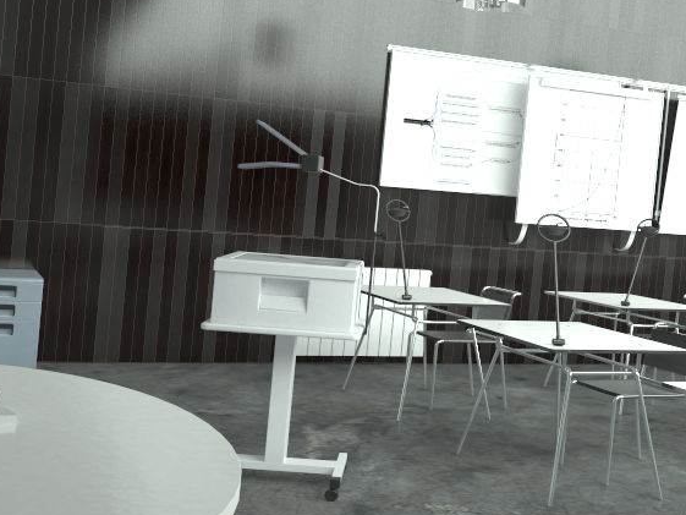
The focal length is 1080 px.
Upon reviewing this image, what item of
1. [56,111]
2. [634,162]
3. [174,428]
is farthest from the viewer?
[634,162]

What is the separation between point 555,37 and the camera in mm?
8049

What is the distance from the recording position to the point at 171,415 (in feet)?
7.52

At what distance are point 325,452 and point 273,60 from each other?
315cm

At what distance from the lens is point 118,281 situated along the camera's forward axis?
712 centimetres

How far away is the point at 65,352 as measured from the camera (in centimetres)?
707

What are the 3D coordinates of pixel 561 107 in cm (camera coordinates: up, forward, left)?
(111, 785, -161)

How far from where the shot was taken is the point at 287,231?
7.47 m

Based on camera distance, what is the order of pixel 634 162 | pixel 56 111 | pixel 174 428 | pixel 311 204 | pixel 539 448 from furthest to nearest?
pixel 634 162 → pixel 311 204 → pixel 56 111 → pixel 539 448 → pixel 174 428

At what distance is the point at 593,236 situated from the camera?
327 inches

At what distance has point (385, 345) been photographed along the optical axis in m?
7.71

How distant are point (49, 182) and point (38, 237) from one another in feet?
1.14

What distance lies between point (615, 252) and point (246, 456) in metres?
4.62

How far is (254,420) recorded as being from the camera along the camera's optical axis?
18.8 ft

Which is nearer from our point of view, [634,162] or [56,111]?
[56,111]

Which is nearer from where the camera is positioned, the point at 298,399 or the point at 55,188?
the point at 298,399

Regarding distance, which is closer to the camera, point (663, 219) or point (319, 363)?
point (319, 363)

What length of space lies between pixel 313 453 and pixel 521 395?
219cm

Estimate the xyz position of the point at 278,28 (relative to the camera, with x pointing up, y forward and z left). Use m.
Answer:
(1.54, 7.33, 0.43)

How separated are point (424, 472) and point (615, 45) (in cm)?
460

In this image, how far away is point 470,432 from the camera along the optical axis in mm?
5735

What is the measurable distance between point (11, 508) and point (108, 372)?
5301 mm

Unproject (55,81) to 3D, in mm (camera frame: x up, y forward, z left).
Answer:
(1092, 6882, 1765)
